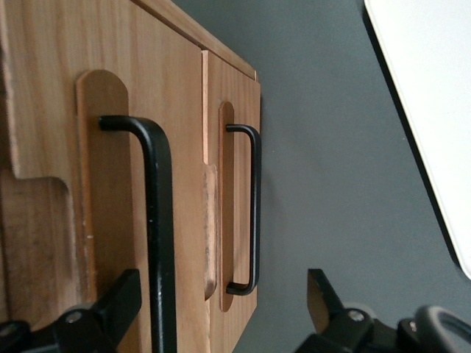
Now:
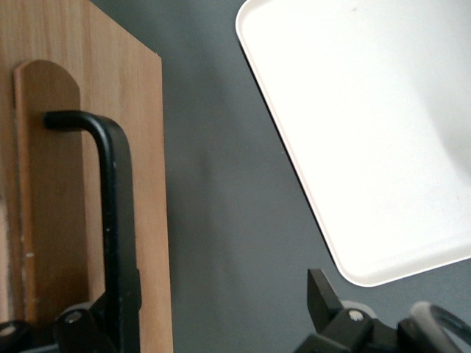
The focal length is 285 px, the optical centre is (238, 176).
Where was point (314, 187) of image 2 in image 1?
[439, 177]
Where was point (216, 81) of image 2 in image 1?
[332, 56]
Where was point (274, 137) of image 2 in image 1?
[395, 120]
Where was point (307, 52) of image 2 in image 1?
[450, 21]
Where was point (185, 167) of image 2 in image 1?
[289, 148]
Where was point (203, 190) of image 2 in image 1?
[308, 173]
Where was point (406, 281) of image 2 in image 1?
out of view
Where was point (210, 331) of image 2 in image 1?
[304, 314]
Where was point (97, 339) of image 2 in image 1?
on the gripper
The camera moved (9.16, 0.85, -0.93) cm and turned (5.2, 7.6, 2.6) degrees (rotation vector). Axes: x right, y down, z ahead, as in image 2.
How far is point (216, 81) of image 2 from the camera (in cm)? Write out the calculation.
Match in image 1: (332, 56)
Lens distortion: small
Corrected for the turn = (332, 56) rotated by (-5.2, -7.6, -2.6) degrees = (285, 86)
Shift in x = 285 - 216 = 69 px
Pixels from centre = 285 - 238 = 47 px
Depth = (focal length × move right - pixels from centre × move ahead) / shift = (285 × 9.16 - 47 × (-0.93)) / 69 = (2610.6 - (-43.71)) / 69 = 2654.31 / 69 = 38.5 cm
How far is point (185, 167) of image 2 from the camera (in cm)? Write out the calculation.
Match in image 1: (289, 148)
Lens distortion: small
Corrected for the turn = (289, 148) rotated by (-5.2, -7.6, -2.6) degrees = (250, 173)
Shift in x = 250 - 185 = 65 px
Pixels from centre = 250 - 238 = 12 px
Depth = (focal length × move right - pixels from centre × move ahead) / shift = (285 × 9.16 - 12 × (-0.93)) / 65 = (2610.6 - (-11.16)) / 65 = 2621.76 / 65 = 40.3 cm
